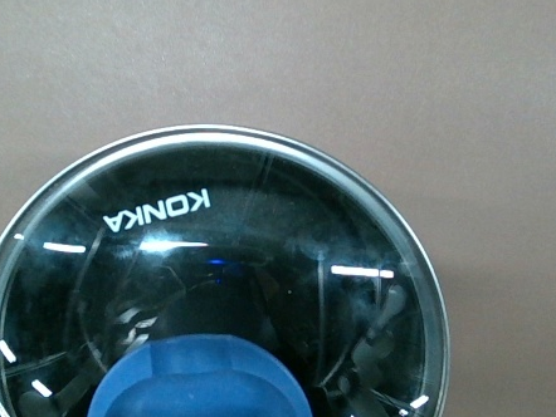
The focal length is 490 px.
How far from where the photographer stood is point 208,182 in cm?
16.2

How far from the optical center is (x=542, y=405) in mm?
277

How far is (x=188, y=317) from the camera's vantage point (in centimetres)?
14.0

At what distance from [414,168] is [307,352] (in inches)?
4.92

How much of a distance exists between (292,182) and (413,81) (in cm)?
12.0

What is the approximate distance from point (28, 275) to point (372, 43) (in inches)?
7.50

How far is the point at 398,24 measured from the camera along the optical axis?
0.814 feet

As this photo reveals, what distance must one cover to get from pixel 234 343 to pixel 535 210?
20.5 centimetres

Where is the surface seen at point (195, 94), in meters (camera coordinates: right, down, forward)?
(-0.042, -0.057, 0.244)

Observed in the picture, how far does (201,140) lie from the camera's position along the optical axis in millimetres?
158

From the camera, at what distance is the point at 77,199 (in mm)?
158

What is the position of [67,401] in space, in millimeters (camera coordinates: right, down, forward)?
(-77, 70, 169)

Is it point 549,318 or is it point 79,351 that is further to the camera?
point 549,318

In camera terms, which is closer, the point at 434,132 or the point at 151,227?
the point at 151,227

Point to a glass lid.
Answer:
(208, 243)

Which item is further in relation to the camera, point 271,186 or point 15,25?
point 15,25

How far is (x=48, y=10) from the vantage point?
0.768ft

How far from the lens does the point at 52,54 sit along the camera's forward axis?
0.776ft
